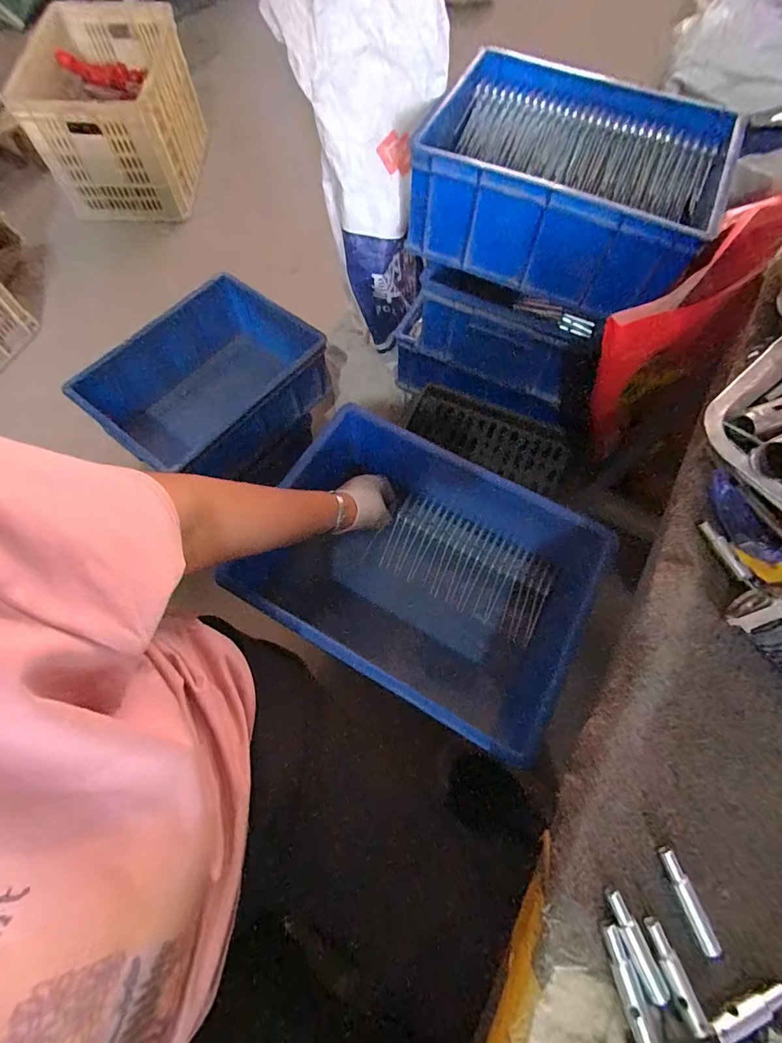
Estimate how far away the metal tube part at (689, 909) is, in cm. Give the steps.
Edge pixels: (665, 847), (716, 959)
True size ≈ 7.4 cm
Size in the image = √((716 − 665)² + (959 − 847)²) = 123 px
Focal length ≈ 420 px
Depth = focal length × true size ÷ size in the image = 420 × 7.4 ÷ 123 = 25.3 cm
